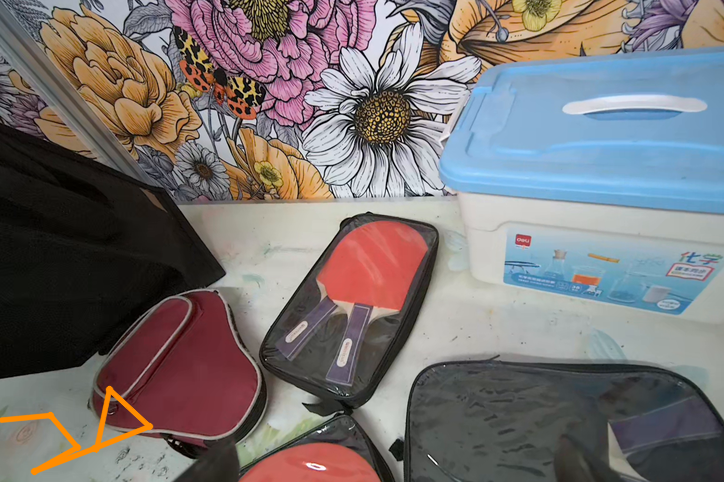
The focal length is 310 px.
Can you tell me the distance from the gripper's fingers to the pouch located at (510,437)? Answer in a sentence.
That's about 24.4 cm.
